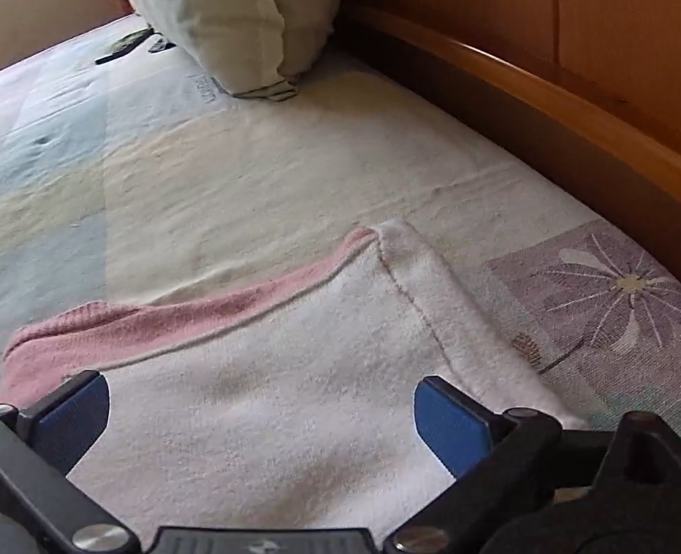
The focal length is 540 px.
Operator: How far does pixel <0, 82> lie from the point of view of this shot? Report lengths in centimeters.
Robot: Roughly 107.9 cm from the viewpoint.
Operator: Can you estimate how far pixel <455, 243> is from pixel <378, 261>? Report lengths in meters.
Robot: I'd say 0.096 m.
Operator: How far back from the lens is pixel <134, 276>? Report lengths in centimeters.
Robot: Roughly 36.4 cm.
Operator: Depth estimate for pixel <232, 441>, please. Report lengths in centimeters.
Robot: Estimated at 19.7 cm.
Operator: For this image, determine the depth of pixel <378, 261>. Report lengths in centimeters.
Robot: I'd estimate 24.8 cm.
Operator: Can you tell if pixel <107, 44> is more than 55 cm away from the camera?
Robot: Yes.
